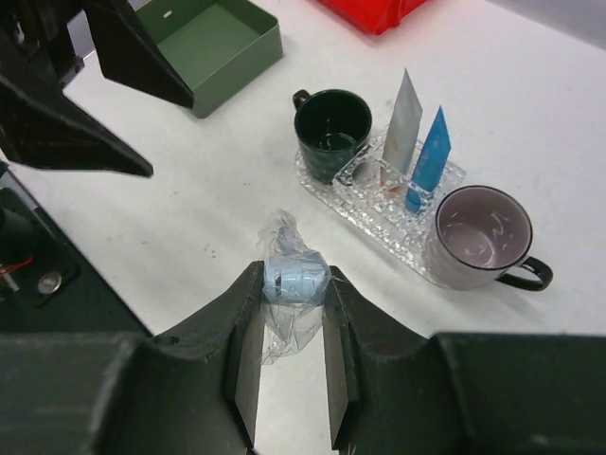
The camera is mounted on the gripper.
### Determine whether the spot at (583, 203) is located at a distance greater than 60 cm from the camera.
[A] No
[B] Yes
[A]

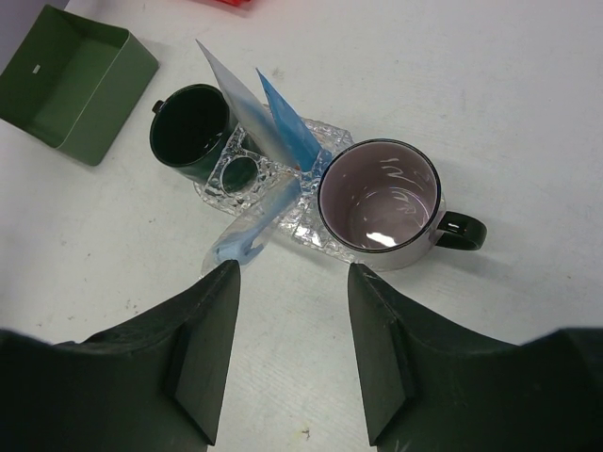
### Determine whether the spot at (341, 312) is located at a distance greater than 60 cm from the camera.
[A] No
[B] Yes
[A]

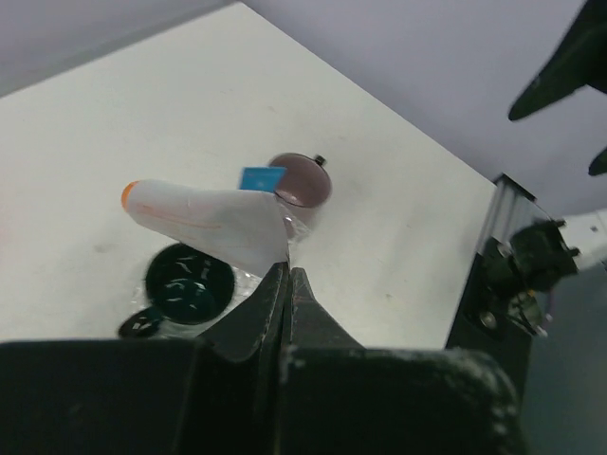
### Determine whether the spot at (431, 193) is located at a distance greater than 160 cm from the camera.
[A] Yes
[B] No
[B]

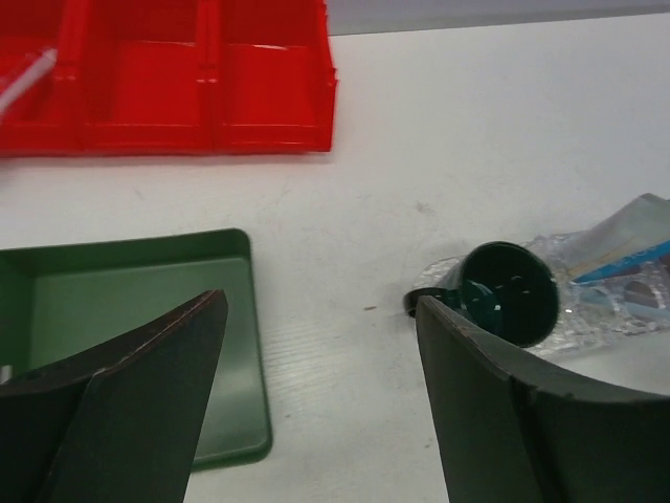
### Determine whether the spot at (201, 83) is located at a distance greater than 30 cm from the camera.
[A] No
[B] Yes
[B]

